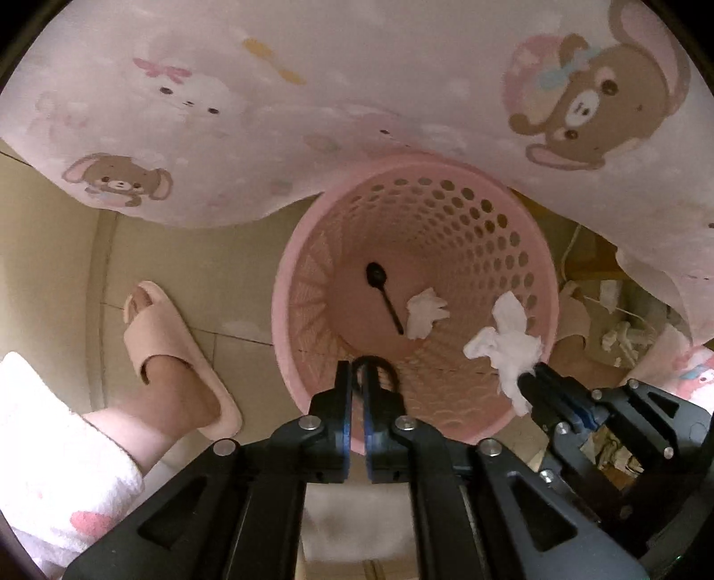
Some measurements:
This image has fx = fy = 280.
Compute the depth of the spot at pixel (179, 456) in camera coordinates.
It's about 36.3 cm away.
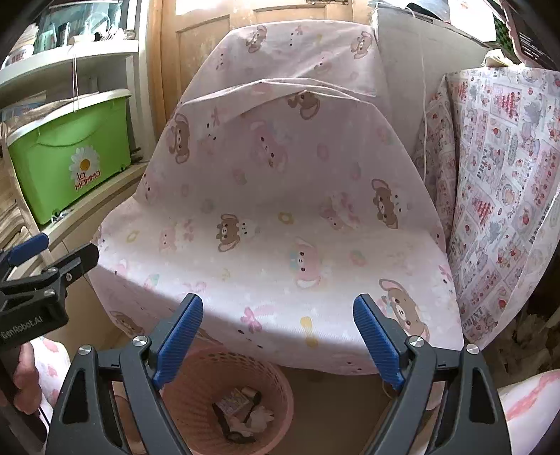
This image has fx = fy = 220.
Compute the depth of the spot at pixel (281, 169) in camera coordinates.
It's about 34.1 cm away.
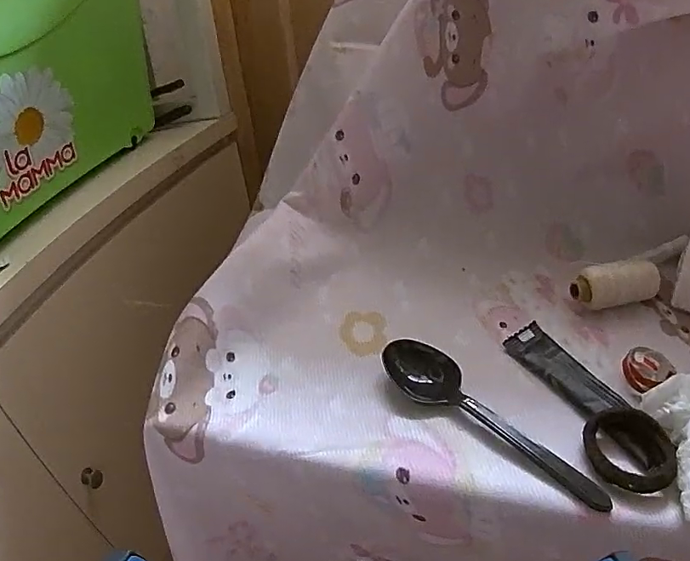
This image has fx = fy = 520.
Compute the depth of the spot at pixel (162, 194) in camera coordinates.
It's about 52.3 cm away.
